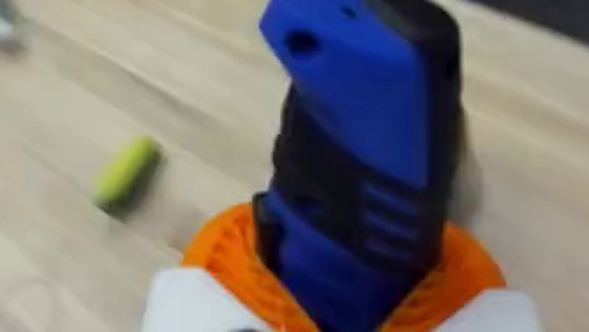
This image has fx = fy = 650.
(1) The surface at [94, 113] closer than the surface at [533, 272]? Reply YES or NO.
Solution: NO
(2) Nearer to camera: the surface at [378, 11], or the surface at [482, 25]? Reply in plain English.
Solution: Closer: the surface at [378, 11]
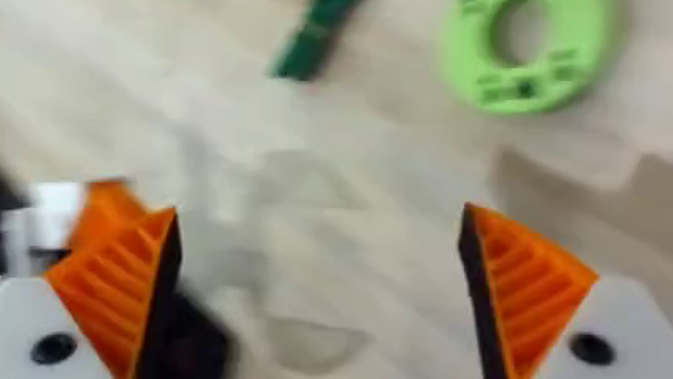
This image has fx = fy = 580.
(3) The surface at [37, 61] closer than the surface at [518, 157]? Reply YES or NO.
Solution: NO
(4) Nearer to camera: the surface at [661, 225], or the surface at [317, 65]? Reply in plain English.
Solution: Closer: the surface at [661, 225]
